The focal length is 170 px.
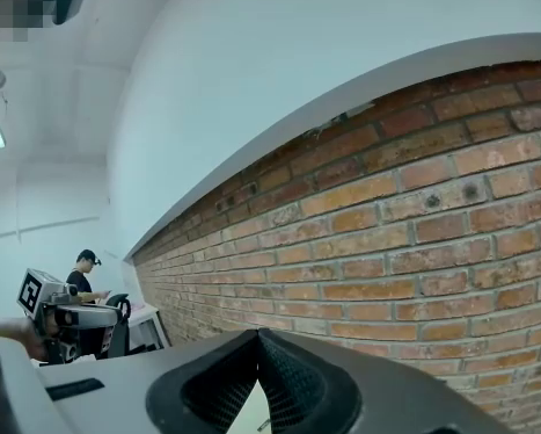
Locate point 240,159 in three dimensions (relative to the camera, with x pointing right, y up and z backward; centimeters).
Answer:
(-8.0, 15.7, -46.8)

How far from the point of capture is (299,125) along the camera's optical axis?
37.7cm

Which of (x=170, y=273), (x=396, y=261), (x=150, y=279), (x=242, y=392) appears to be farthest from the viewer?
(x=150, y=279)

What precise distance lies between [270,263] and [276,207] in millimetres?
186

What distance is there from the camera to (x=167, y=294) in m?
1.250

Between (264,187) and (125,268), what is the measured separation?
2.718m

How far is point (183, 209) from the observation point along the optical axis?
760mm

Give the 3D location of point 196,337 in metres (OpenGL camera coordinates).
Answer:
(-0.524, -0.842, -0.998)

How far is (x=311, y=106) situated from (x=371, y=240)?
0.312 meters

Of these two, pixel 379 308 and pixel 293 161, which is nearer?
pixel 379 308

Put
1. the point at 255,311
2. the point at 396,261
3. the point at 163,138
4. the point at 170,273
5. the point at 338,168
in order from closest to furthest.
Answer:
the point at 396,261
the point at 338,168
the point at 255,311
the point at 163,138
the point at 170,273

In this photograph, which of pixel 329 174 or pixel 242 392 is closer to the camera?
pixel 242 392

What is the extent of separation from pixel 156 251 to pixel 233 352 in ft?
4.986

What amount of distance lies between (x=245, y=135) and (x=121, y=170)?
173.0 centimetres

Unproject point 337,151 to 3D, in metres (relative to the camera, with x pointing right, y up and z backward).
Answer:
(0.164, 0.162, -0.416)

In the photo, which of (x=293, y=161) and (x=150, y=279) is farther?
(x=150, y=279)

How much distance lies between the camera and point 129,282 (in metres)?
2.007

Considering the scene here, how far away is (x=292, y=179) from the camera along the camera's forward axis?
1.630 ft

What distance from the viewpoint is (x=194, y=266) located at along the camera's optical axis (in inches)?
34.56

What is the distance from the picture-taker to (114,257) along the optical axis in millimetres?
1990

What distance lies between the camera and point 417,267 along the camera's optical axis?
12.43 inches

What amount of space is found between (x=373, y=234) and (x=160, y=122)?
0.945m

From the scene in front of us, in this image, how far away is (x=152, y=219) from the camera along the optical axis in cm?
84.4
